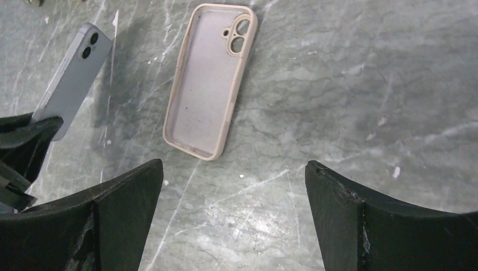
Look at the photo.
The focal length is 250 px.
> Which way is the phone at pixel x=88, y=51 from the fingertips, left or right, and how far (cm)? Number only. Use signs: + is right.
-17
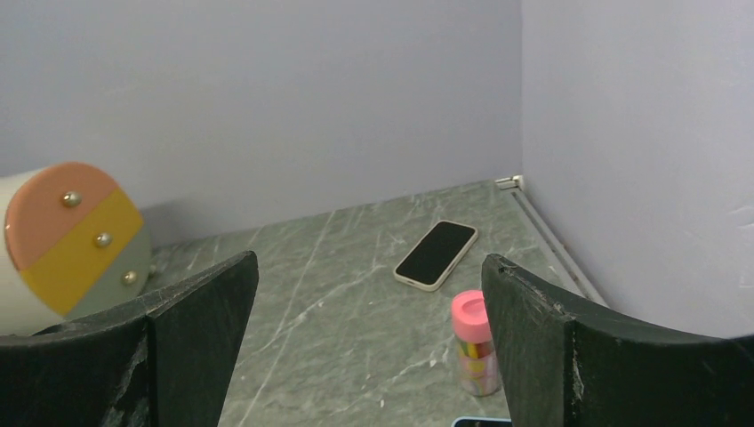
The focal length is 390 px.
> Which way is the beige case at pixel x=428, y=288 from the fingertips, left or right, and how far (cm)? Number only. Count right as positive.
7
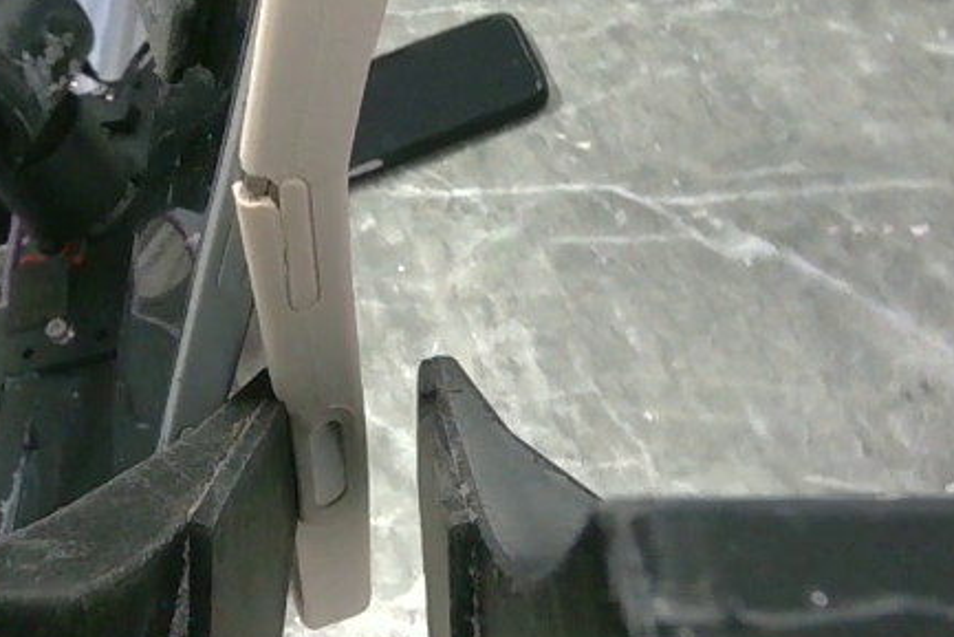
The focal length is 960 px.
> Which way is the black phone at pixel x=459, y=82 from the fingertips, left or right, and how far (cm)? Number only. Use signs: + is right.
4
